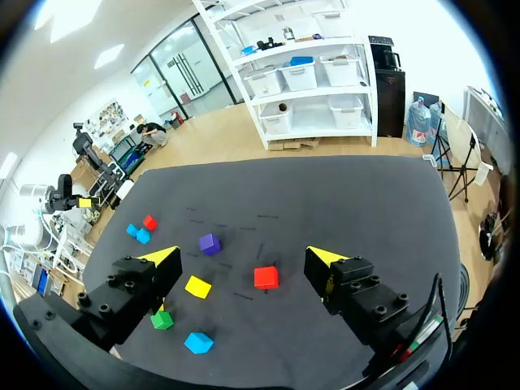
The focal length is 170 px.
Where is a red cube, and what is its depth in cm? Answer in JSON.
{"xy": [266, 276], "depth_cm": 22.8}
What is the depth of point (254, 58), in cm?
113.2
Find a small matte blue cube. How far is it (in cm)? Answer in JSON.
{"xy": [143, 236], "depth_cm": 41.2}
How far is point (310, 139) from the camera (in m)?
1.589
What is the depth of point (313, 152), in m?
1.521
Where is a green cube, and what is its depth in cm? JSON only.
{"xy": [161, 321], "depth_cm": 21.7}
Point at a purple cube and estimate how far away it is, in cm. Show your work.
Pixel: (210, 244)
Opposite edges: (205, 235), (214, 254)
Span in the image = √((214 − 205)² + (254 − 235)²) = 21 px
Physical span ≈ 4.0 cm
Distance = focal length × physical span / span in the image = 170 × 4.0 / 21 = 32.4 cm
